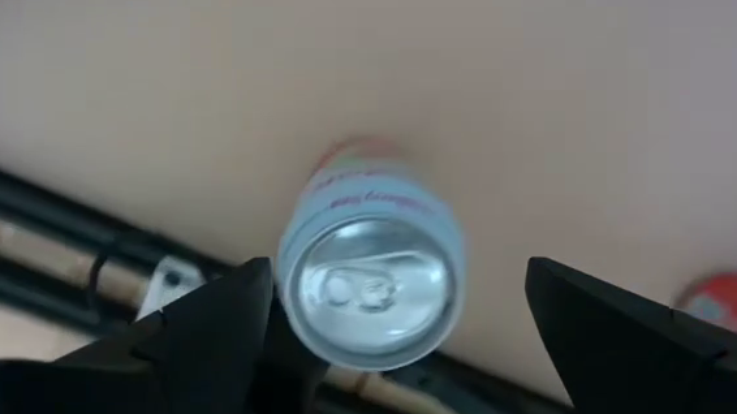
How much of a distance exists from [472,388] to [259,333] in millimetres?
198

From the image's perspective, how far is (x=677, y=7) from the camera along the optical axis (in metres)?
0.235

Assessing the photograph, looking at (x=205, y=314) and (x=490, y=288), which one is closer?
(x=205, y=314)

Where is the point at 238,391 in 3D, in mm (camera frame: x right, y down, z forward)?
(-27, 38, 86)

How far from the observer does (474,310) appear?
0.850 ft

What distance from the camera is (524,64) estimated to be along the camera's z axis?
0.767 ft

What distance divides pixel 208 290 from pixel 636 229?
0.864 ft

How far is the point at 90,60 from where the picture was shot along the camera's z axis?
0.210 metres

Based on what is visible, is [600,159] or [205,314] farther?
[600,159]

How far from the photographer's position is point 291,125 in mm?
227

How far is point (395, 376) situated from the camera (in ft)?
0.824

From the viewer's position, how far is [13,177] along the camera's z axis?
214 millimetres

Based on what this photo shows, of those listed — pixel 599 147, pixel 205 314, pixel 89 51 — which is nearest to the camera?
pixel 205 314

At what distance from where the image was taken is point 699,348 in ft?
0.204

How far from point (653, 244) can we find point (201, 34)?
0.290 m

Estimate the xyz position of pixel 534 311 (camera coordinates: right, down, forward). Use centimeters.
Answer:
(4.1, 2.6, 10.4)

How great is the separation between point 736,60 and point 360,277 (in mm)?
261

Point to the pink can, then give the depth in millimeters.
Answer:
(367, 274), 141 millimeters
